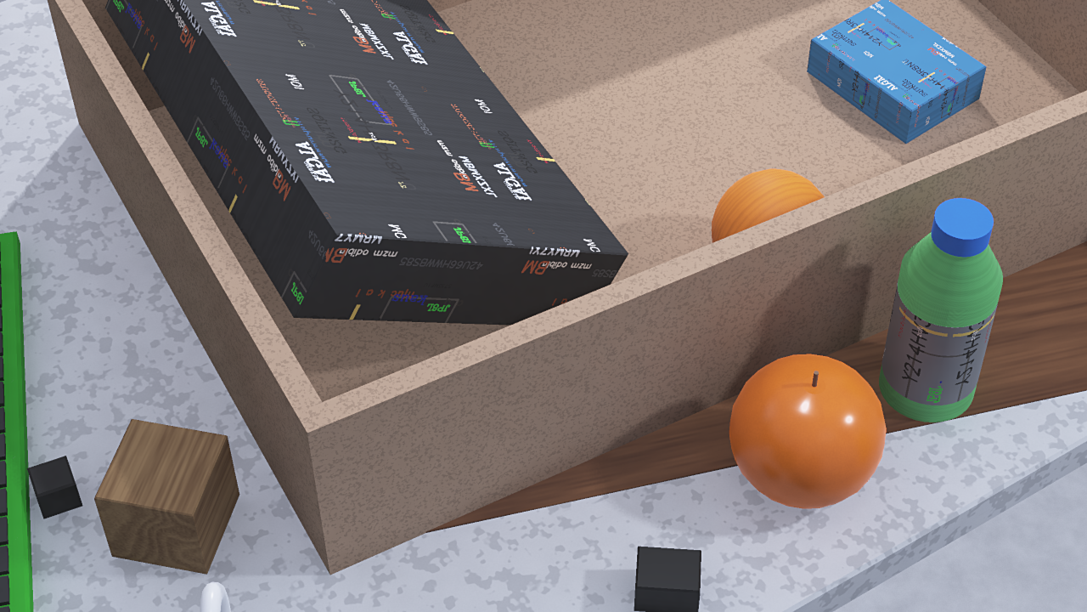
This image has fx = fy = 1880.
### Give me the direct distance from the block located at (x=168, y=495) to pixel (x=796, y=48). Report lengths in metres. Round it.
0.55 m.

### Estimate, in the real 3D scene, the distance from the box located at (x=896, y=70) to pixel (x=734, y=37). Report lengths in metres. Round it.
0.12 m.

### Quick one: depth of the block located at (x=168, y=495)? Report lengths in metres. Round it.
0.95 m.

